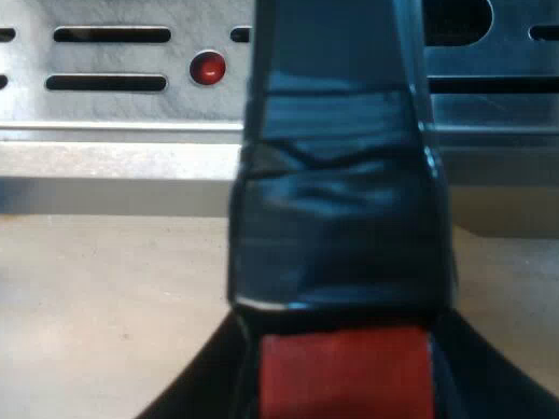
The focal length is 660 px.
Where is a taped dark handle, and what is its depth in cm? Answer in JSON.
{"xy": [336, 119], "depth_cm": 9.2}
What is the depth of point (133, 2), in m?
0.204
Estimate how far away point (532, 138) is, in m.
0.182
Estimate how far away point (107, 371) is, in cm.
23.3
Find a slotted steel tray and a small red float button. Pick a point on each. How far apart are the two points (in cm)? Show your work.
Slotted steel tray: at (110, 11), depth ≈ 20.4 cm
Small red float button: at (208, 68), depth ≈ 19.7 cm
Difference in the image plane ≈ 3.6 cm
Depth difference = 20.4 - 19.7 = 0.7 cm
Distance = sqrt(difference in the image plane^2 + depth difference^2) = sqrt(3.6^2 + 0.7^2) = 3.7 cm
